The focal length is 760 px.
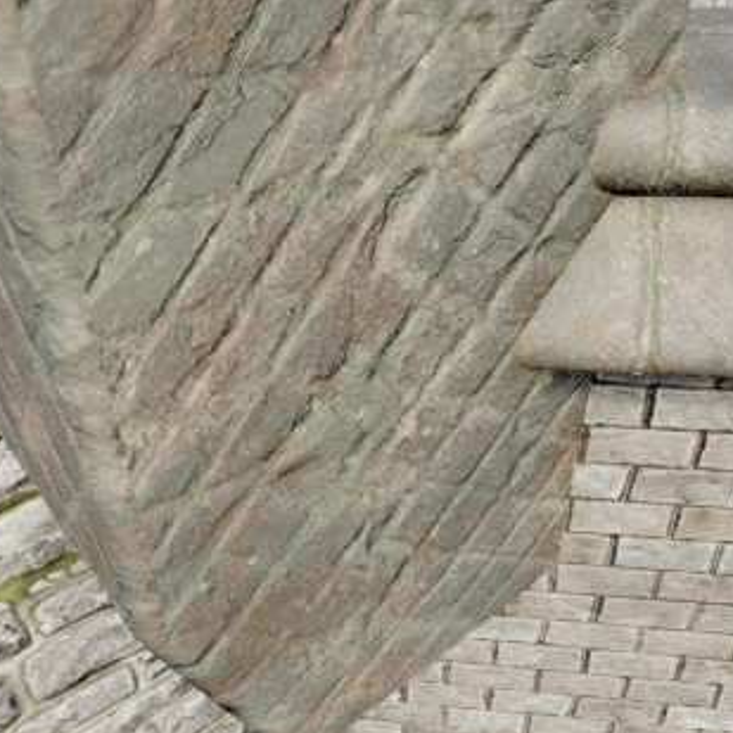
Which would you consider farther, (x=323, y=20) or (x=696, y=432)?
(x=696, y=432)

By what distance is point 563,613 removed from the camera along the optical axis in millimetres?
2212

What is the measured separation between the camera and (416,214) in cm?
115

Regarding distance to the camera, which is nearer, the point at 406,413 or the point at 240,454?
the point at 240,454

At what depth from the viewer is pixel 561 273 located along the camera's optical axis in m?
1.48

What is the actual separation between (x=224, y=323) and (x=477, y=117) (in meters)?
0.50

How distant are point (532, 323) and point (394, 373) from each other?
352mm

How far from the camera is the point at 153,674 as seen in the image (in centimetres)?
440

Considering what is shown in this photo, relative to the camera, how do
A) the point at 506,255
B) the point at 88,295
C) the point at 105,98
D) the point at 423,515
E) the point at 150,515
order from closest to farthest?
1. the point at 105,98
2. the point at 88,295
3. the point at 150,515
4. the point at 506,255
5. the point at 423,515

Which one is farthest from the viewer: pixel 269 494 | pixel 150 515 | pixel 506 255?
pixel 506 255

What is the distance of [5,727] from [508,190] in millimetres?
3951

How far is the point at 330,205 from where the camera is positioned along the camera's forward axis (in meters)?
1.03

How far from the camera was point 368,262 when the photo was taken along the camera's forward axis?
1.12 meters

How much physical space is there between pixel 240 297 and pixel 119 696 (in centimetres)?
405

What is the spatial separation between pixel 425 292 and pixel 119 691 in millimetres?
3927

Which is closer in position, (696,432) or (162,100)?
(162,100)

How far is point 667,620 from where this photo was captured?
7.17ft

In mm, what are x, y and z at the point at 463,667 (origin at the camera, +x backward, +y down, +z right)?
(-2400, 953, 305)

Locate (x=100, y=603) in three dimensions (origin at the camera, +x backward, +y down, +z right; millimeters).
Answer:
(-3897, 1235, -1386)

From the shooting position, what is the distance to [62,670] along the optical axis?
392cm

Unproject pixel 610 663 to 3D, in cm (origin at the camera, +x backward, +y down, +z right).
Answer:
(-231, 90, 74)

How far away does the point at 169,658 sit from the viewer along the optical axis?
1247 millimetres

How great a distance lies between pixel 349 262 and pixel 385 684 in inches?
43.2
